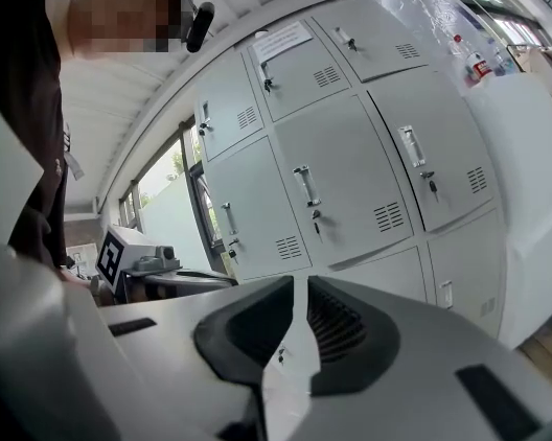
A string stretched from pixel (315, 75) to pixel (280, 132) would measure 229 millimeters.
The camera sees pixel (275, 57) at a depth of 408 millimeters.
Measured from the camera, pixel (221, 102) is 526 millimeters away.
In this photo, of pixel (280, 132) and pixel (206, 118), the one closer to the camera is pixel (280, 132).
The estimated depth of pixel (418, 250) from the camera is 321 millimeters.
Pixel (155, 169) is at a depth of 2261 millimeters.
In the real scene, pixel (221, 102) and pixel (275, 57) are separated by 275 millimeters, point to point.
